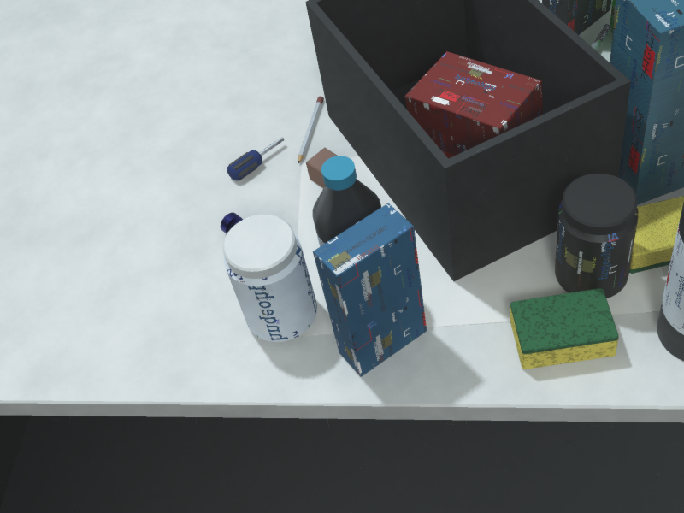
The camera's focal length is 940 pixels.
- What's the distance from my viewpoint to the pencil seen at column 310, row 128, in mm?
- 1132 millimetres
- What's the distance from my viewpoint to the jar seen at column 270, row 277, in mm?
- 871 millimetres
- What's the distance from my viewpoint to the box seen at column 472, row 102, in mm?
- 933 millimetres
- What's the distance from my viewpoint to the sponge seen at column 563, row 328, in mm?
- 877 millimetres
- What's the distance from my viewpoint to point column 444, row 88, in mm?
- 955 millimetres
